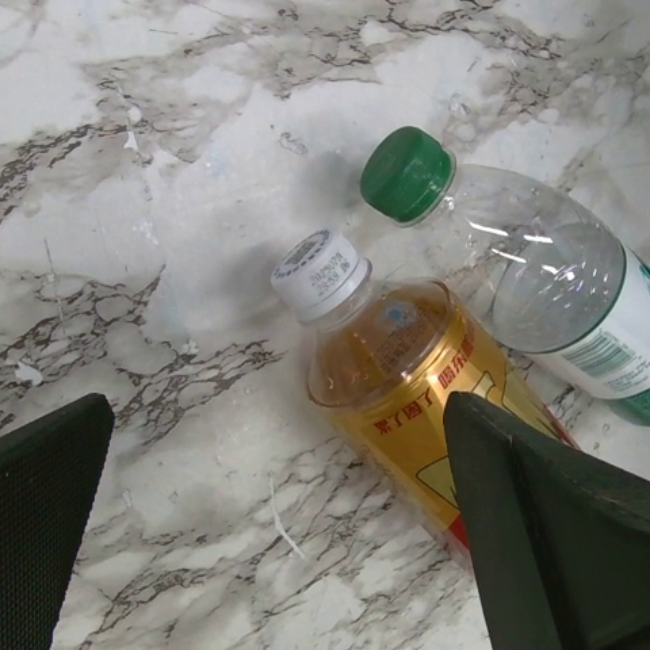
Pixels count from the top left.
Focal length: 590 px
If the label at (x=647, y=362) were pushed straight away from the blue-topped white cap at (x=321, y=271), which way would it move from the camera's view, left or right?
Answer: right
Looking through the back of a transparency of this image, is the bottle at (x=559, y=290) on the left or right of the green cap at (x=408, y=169)?
Answer: left
Knock the label at (x=647, y=362) into the blue-topped white cap at (x=321, y=271): which way does the blue-topped white cap at (x=321, y=271) go on camera, right or left?
Answer: left
Reading this image like a line of Arabic text, which would you reach first, the green cap at (x=408, y=169) or the bottle at (x=559, y=290)?
Answer: the bottle
If you read the image row by row starting at the top edge, which of the green cap at (x=408, y=169) or the bottle at (x=559, y=290) comes up first?
Answer: the green cap
